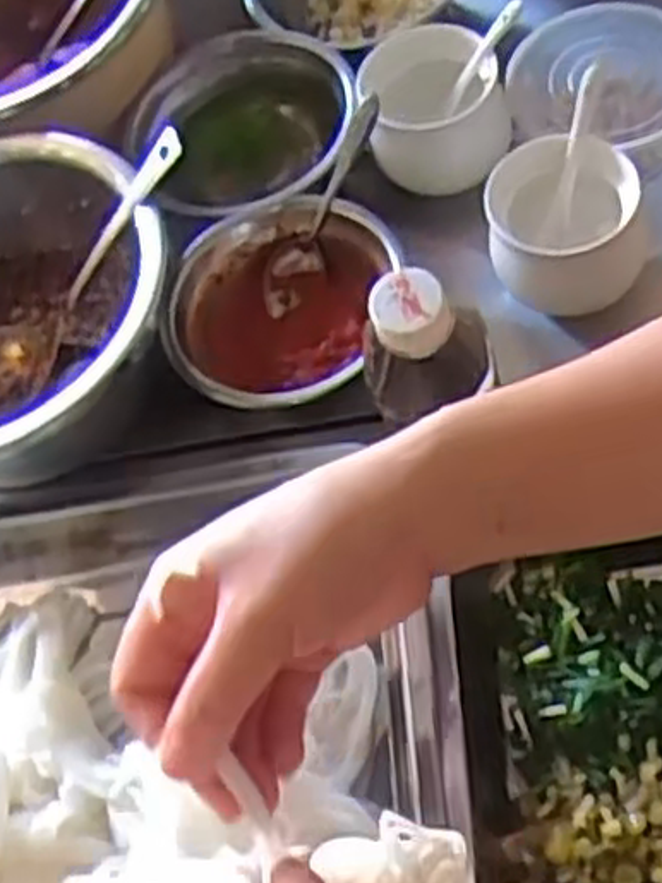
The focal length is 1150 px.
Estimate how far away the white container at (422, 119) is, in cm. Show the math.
Edge pixels: (433, 22), (433, 197)
Physical span across the line of sight ≈ 10.4 cm
Apparent span = 197 - 22 = 175 px
Distance = focal length * physical span / apparent span = 1150 * 10.4 / 175 = 68.3 cm
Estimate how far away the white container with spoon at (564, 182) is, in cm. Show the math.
Edge pixels: (587, 67), (587, 316)
Physical span across the line of sight ≈ 13.4 cm
Apparent span = 316 - 67 = 249 px
Distance = focal length * physical span / apparent span = 1150 * 13.4 / 249 = 61.9 cm
